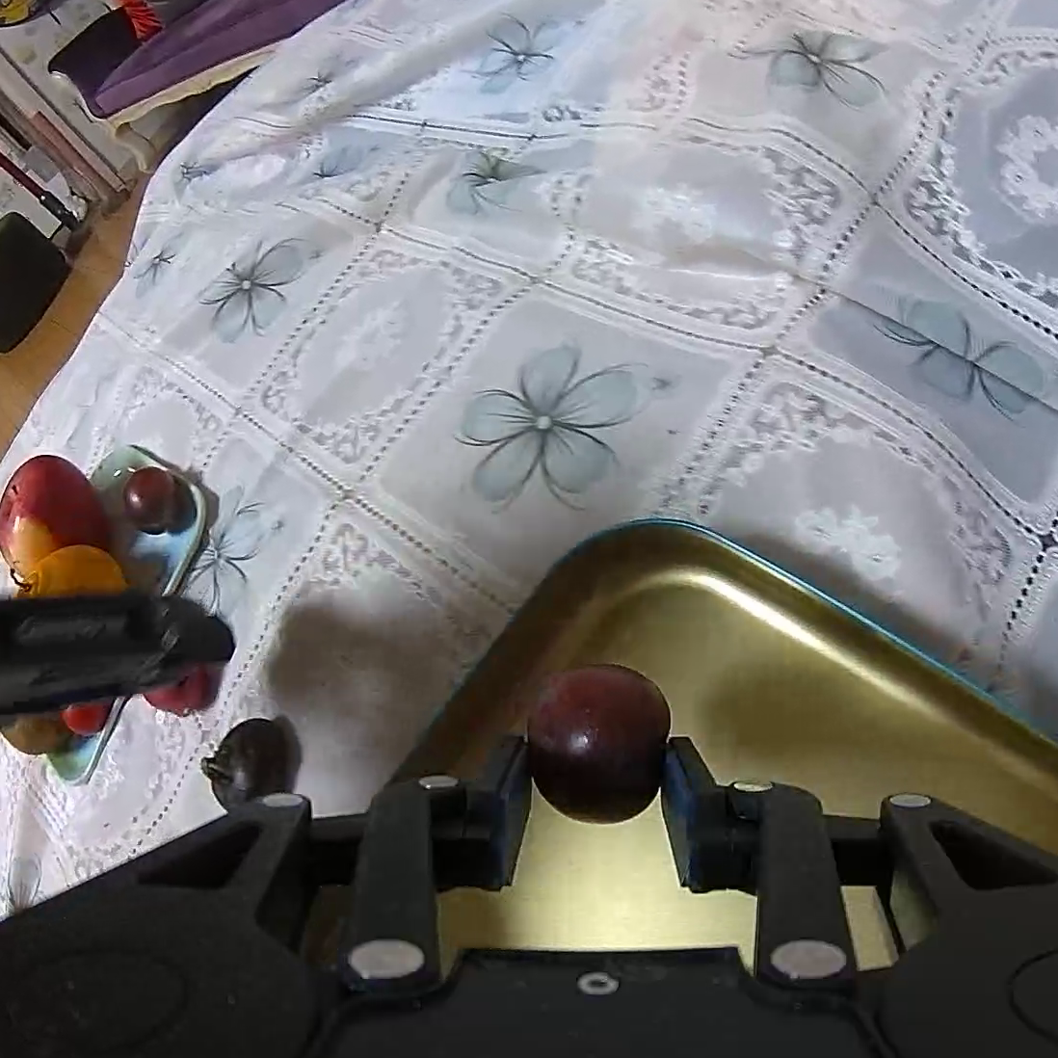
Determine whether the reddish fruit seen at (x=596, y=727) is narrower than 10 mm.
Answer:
No.
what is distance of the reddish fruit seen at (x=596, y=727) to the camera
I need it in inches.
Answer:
5.1 in.
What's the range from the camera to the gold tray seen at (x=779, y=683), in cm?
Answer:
21.4 cm.
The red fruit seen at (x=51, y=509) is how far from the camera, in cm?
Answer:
31.3 cm.
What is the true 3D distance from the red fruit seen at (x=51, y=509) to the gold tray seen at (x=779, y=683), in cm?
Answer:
38.2 cm.
